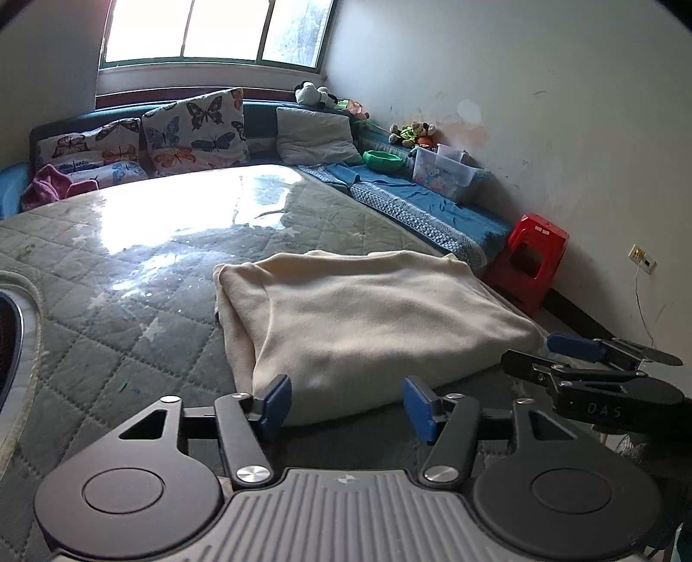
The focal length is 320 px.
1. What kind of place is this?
It looks like a living room with a sofa by the window.
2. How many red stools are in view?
Just one
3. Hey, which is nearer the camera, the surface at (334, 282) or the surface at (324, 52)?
the surface at (334, 282)
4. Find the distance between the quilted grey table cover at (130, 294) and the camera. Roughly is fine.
about 24 centimeters
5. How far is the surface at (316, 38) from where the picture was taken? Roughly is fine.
about 229 centimeters
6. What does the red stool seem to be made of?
Plastic
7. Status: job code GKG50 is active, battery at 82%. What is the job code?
The job code is GKG50.
